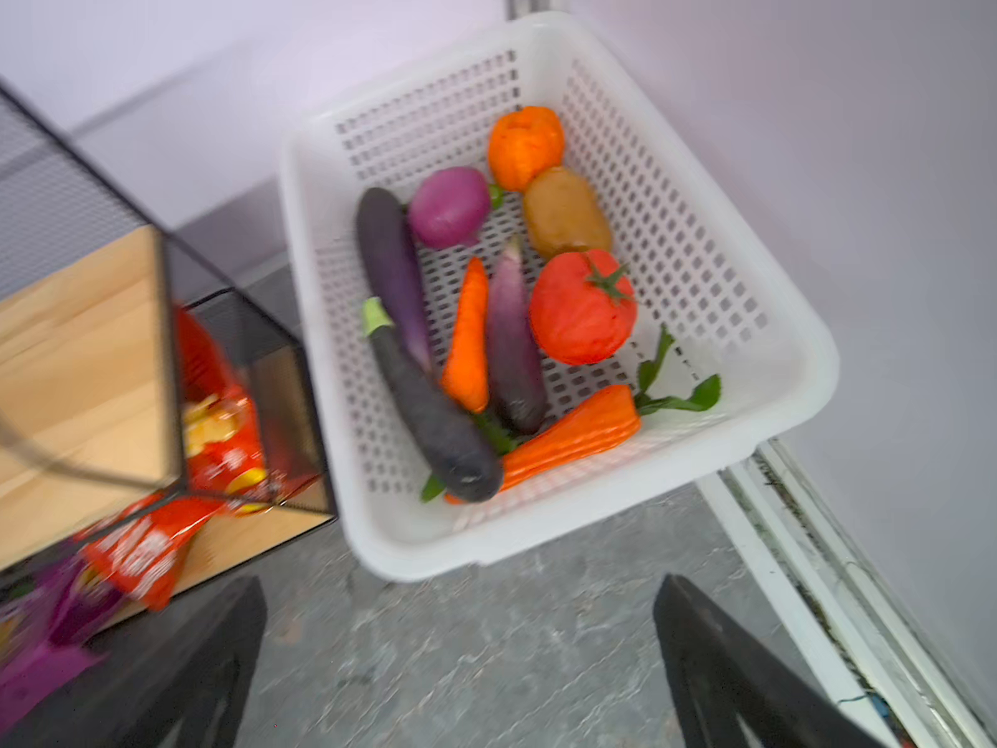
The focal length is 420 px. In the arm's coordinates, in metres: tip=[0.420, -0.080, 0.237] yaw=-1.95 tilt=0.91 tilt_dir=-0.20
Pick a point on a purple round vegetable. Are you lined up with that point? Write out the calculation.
Purple round vegetable: at (453, 204)
Where the gripper would land, going straight down: (525, 571)
Gap right in the image ≈ -0.035 m
Gap up in the image ≈ 0.254 m
Image right, in the arm's axes = (cos(yaw), sin(yaw)) = (cos(-1.95), sin(-1.95)) = (-0.370, -0.929)
Image up, in the arm's axes = (-sin(yaw), cos(yaw)) = (0.929, -0.370)
Move = gap right × image right + gap up × image up = -0.035 × (-0.370, -0.929) + 0.254 × (0.929, -0.370) = (0.249, -0.061) m
Target = tip + move = (0.420, -0.080) + (0.249, -0.061) = (0.669, -0.141) m
Length of the move = √(0.249² + (-0.061)²) = 0.256 m
Lined up (within 0.02 m)? 0.256 ≥ 0.02, so no
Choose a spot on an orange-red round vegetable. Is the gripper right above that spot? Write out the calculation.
Orange-red round vegetable: at (528, 133)
Where the gripper would land, going straight down: (525, 571)
Gap right in the image ≈ 0.030 m
Gap up in the image ≈ 0.307 m
Image right, in the arm's axes = (cos(yaw), sin(yaw)) = (cos(-1.95), sin(-1.95)) = (-0.370, -0.929)
Image up, in the arm's axes = (-sin(yaw), cos(yaw)) = (0.929, -0.370)
Move = gap right × image right + gap up × image up = 0.030 × (-0.370, -0.929) + 0.307 × (0.929, -0.370) = (0.274, -0.141) m
Target = tip + move = (0.420, -0.080) + (0.274, -0.141) = (0.694, -0.221) m
Length of the move = √(0.274² + (-0.141)²) = 0.308 m
Lined up (within 0.02 m)? 0.308 ≥ 0.02, so no
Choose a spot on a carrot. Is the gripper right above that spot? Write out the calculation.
Carrot: at (466, 375)
Where the gripper would land, going straight down: (525, 571)
Gap right in the image ≈ -0.030 m
Gap up in the image ≈ 0.122 m
Image right, in the arm's axes = (cos(yaw), sin(yaw)) = (cos(-1.95), sin(-1.95)) = (-0.370, -0.929)
Image up, in the arm's axes = (-sin(yaw), cos(yaw)) = (0.929, -0.370)
Move = gap right × image right + gap up × image up = -0.030 × (-0.370, -0.929) + 0.122 × (0.929, -0.370) = (0.124, -0.017) m
Target = tip + move = (0.420, -0.080) + (0.124, -0.017) = (0.544, -0.097) m
Length of the move = √(0.124² + (-0.017)²) = 0.125 m
Lined up (within 0.02 m)? 0.125 ≥ 0.02, so no
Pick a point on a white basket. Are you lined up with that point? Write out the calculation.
White basket: at (412, 126)
Where the gripper would land, going straight down: (525, 571)
Gap right in the image ≈ -0.072 m
Gap up in the image ≈ 0.340 m
Image right, in the arm's axes = (cos(yaw), sin(yaw)) = (cos(-1.95), sin(-1.95)) = (-0.370, -0.929)
Image up, in the arm's axes = (-sin(yaw), cos(yaw)) = (0.929, -0.370)
Move = gap right × image right + gap up × image up = -0.072 × (-0.370, -0.929) + 0.340 × (0.929, -0.370) = (0.343, -0.059) m
Target = tip + move = (0.420, -0.080) + (0.343, -0.059) = (0.763, -0.139) m
Length of the move = √(0.343² + (-0.059)²) = 0.348 m
Lined up (within 0.02 m)? 0.348 ≥ 0.02, so no
